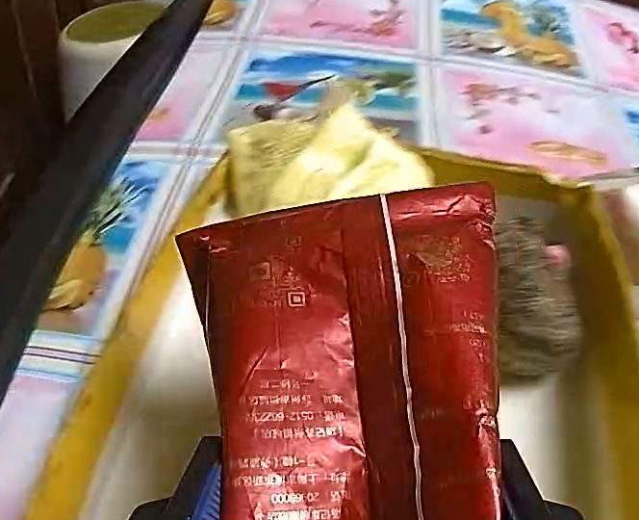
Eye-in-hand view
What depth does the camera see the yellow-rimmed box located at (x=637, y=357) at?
18.8 cm
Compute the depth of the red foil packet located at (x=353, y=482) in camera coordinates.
9.8 cm
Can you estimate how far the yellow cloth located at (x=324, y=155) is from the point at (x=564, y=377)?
14.0 cm
